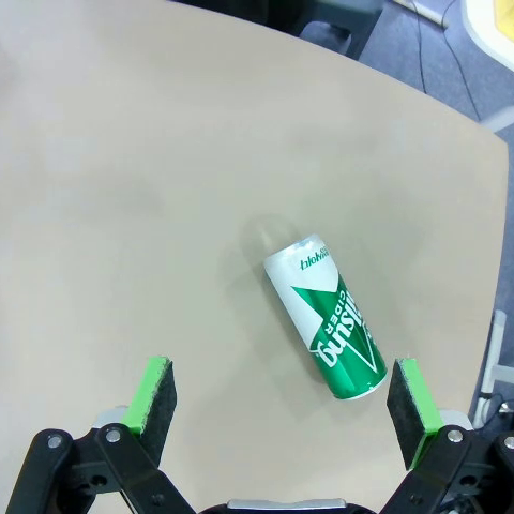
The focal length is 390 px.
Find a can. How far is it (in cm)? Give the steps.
Position in the image: (303, 273)
Opposite edges: (289, 246), (366, 393)
Size in the image = sqrt((366 - 289)^2 + (393 - 246)^2) = 166 px
True size ≈ 13.2 cm
Distance = focal length * true size / size in the image = 390 * 13.2 / 166 = 31.0 cm
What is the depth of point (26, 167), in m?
0.28
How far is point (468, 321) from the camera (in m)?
0.39
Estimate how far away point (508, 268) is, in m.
1.48
